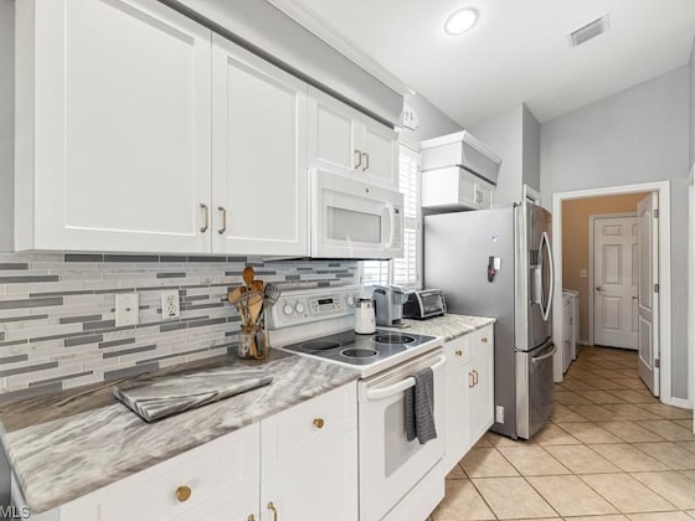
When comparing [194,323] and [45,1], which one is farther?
[194,323]

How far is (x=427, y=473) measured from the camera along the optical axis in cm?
183

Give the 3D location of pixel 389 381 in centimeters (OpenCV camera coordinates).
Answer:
(17, 50, 154)

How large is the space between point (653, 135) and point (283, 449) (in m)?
4.41

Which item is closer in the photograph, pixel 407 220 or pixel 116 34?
pixel 116 34

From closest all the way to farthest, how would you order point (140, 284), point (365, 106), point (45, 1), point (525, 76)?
1. point (45, 1)
2. point (140, 284)
3. point (365, 106)
4. point (525, 76)

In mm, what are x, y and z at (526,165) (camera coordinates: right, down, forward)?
(1784, -945, 3768)

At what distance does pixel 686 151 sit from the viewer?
3498 millimetres

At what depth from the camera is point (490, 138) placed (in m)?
3.86

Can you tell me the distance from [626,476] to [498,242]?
1.62 metres

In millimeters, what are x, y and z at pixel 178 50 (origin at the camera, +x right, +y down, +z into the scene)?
(-531, -659, 1168)

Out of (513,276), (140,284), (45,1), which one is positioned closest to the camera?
(45,1)

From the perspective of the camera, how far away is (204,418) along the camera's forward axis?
0.99 meters

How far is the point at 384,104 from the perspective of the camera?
2.04 metres

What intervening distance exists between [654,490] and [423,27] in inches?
119

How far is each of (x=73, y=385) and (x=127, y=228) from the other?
0.59 m

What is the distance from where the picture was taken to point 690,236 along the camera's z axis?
3.38m

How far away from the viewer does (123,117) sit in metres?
1.05

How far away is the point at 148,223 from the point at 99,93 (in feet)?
1.20

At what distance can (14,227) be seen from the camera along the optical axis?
1092mm

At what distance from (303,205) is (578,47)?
284cm

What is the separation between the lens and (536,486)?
7.20ft

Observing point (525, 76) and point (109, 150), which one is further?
point (525, 76)
